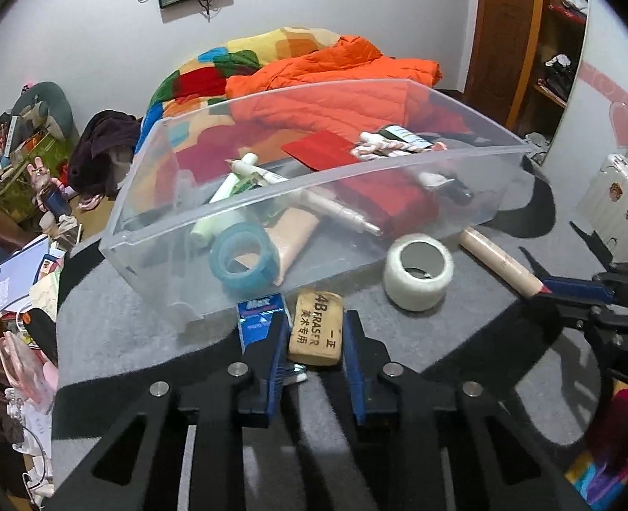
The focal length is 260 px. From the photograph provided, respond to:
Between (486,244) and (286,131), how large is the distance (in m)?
0.20

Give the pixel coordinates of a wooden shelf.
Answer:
[534, 42]

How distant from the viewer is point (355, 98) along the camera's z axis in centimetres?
22.4

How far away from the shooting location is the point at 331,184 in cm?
10.3

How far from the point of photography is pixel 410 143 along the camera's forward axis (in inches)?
7.12

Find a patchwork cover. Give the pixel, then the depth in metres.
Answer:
(214, 83), 0.585 metres

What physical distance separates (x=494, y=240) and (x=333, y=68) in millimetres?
546

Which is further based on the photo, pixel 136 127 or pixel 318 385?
pixel 136 127

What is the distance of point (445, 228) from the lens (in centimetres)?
16.3

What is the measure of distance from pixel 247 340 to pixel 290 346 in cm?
2.7

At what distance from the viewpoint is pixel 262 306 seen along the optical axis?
0.14m

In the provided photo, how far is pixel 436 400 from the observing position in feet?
0.21

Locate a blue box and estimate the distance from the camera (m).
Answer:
(258, 314), 0.136 m

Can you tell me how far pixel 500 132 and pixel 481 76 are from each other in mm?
2323

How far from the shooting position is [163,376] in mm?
119

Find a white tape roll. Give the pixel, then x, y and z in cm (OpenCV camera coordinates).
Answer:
(417, 268), at (6.1, 0.8, 14.7)

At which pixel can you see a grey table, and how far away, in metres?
[402,341], 0.128 metres

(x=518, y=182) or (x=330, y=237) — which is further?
(x=518, y=182)

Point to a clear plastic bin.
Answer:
(299,216)

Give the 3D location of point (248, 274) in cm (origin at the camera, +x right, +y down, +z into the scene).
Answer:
(-3.3, 1.0, 12.9)

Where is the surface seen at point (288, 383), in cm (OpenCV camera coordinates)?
(-1.2, 6.2, 11.6)

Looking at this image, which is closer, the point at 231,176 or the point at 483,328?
the point at 483,328

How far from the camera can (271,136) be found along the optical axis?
0.23 meters
